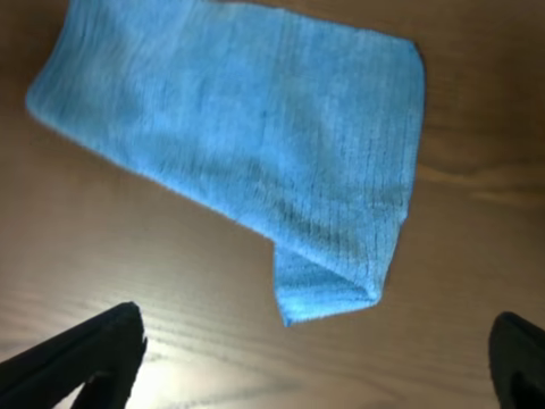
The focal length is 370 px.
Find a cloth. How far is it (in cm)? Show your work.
Location: (248, 101)
Endpoints: (28, 106), (409, 196)
Size in the image = √((409 - 28)² + (196 - 106)²) = 391 px
Physical size ≈ 29.9 cm
Depth = focal length · physical size / size in the image = 370 · 29.9 / 391 = 28.3 cm
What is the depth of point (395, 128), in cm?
29.8
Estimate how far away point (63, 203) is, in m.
0.291
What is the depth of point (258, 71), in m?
0.281
